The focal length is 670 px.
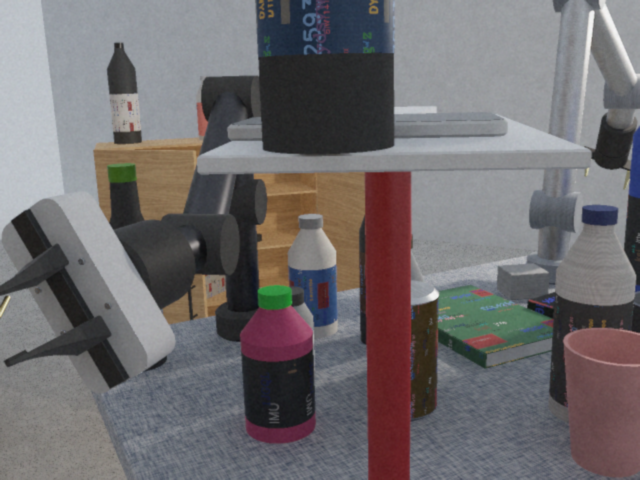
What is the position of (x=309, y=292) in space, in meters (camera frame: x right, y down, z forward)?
(-0.013, 0.065, 0.823)

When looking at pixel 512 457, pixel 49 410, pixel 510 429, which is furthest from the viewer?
pixel 49 410

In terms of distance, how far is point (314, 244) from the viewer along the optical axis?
0.818 meters

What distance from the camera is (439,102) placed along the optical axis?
4178mm

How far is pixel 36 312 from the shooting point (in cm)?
324.8

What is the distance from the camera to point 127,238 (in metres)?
0.482

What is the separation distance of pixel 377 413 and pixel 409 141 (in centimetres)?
18.8

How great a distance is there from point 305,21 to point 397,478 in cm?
29.7

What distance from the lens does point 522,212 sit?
4087 millimetres

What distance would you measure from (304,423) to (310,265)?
9.78 inches

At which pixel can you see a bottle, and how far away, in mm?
(315, 273), 817 mm

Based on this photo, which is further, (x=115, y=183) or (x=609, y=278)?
(x=115, y=183)

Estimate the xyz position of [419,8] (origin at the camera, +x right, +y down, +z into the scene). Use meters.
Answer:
(0.611, -1.421, 4.106)

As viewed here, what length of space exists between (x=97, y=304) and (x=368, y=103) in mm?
258

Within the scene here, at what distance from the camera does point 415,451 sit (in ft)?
1.909

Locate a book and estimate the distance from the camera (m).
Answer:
(490,327), 0.809 m

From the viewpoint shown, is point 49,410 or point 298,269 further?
point 49,410

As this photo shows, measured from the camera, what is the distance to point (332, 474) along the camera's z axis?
552mm

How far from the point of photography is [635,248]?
0.874m
